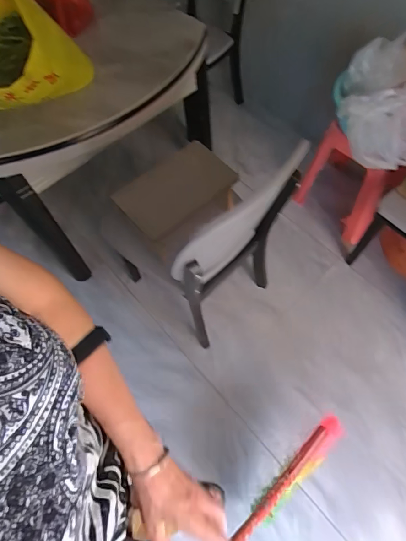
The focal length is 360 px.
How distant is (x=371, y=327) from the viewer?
140.6cm

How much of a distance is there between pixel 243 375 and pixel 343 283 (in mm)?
560

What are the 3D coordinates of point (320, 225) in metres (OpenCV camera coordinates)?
(0.536, -0.207, 1.599)

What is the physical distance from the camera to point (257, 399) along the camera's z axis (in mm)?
1329

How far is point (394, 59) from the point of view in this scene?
39.14 inches

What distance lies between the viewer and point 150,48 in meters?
1.125

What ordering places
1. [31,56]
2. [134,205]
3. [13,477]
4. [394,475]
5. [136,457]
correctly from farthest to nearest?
[394,475] > [134,205] > [31,56] > [136,457] > [13,477]

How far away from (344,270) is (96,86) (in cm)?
117.2

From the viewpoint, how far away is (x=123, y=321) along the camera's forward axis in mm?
1478

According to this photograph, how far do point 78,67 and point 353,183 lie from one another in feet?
3.994

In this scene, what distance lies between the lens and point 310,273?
152.9cm

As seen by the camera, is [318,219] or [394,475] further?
[318,219]

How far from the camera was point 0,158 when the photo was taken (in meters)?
0.924

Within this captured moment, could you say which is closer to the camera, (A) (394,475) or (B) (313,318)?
(A) (394,475)

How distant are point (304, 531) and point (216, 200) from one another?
1.028 metres

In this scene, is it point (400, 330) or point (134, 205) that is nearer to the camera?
point (134, 205)

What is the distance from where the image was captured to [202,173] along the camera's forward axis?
3.425ft

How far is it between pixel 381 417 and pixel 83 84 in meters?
1.417

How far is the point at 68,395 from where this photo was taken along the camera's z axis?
0.302m

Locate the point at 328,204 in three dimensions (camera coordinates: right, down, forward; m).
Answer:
(0.586, -0.309, 1.621)

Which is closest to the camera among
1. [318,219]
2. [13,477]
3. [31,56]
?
[13,477]

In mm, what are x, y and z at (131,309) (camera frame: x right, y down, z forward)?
(-283, 145, 1502)

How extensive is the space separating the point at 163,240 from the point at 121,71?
55.3 cm
